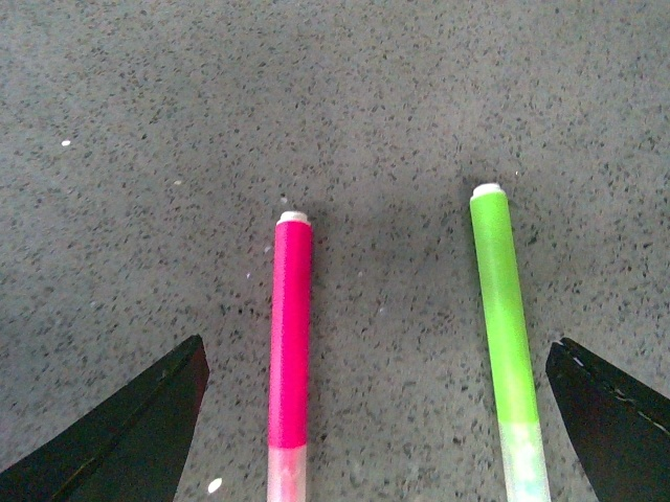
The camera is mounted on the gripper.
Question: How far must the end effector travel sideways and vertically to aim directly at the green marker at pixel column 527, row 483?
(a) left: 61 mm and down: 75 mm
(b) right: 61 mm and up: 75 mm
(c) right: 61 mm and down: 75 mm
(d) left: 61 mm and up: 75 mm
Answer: (c) right: 61 mm and down: 75 mm

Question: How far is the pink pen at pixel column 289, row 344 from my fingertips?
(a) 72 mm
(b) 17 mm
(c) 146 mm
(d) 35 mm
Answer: (a) 72 mm

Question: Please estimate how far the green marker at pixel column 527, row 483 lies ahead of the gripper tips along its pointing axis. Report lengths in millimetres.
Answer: 12 mm

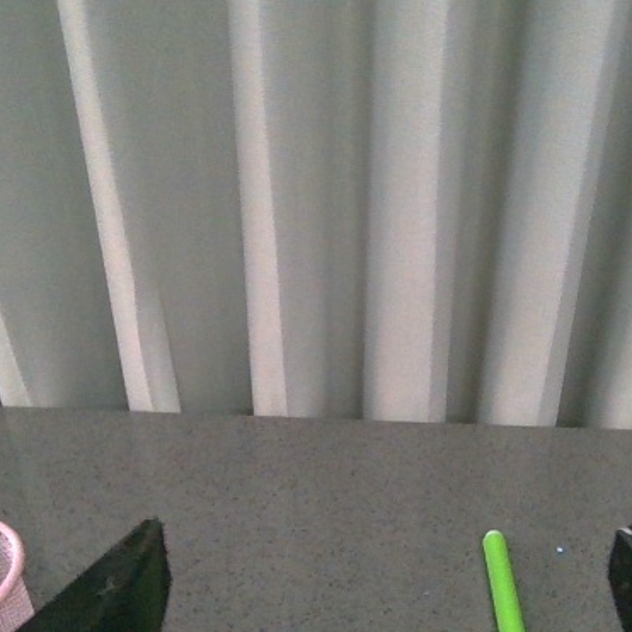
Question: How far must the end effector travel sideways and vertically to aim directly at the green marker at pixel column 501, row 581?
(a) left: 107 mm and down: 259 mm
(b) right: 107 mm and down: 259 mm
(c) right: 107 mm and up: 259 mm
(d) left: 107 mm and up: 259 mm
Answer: (b) right: 107 mm and down: 259 mm

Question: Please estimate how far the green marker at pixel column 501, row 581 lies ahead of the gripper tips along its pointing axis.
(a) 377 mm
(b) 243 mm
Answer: (b) 243 mm

